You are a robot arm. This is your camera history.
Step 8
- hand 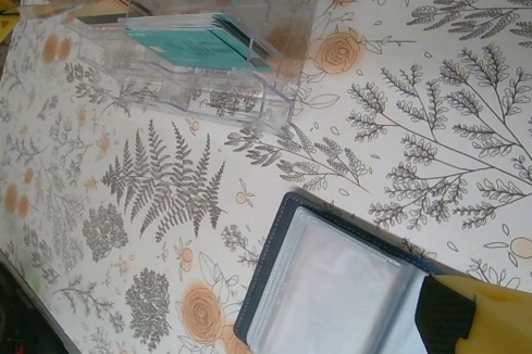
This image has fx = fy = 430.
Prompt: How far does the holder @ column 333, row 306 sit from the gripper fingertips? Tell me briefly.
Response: 159 millimetres in a straight line.

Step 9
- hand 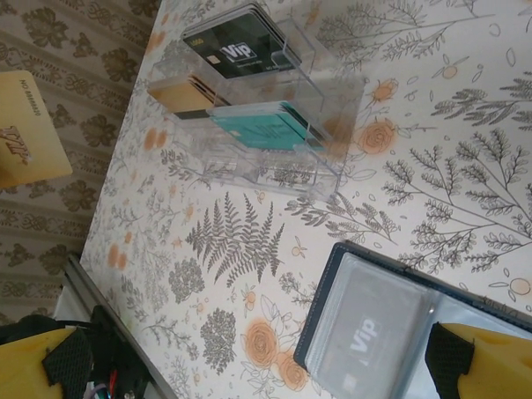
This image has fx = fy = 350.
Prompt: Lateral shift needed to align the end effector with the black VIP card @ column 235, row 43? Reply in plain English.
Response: Roughly 14 millimetres left for the black VIP card @ column 235, row 43.

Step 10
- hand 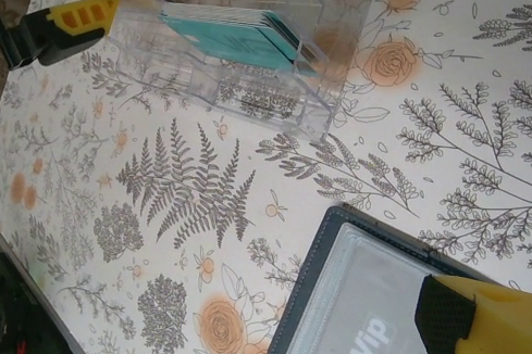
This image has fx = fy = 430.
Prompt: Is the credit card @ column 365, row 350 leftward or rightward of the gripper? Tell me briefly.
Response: Looks like right.

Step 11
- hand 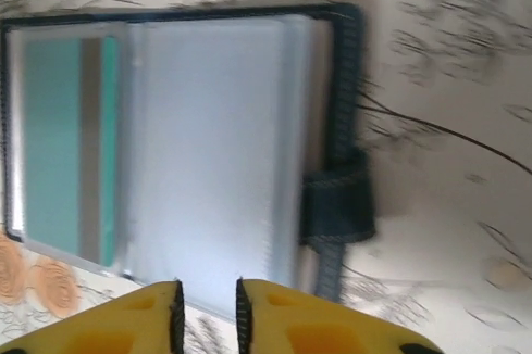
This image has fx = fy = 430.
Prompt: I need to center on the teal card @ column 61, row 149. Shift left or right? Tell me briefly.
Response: Left for the teal card @ column 61, row 149.

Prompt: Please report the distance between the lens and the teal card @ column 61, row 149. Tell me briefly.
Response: I'd estimate 174 millimetres.

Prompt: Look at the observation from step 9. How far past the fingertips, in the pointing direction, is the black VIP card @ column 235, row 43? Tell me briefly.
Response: The black VIP card @ column 235, row 43: 210 millimetres.

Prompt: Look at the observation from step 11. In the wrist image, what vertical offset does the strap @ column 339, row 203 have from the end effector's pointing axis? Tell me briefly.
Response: 5 millimetres up relative to the gripper axis.

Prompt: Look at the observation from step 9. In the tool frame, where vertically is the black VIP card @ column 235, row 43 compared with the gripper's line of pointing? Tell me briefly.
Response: Target offset 77 millimetres up.

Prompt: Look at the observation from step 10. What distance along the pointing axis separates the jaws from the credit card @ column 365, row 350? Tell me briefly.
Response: Something like 78 millimetres.

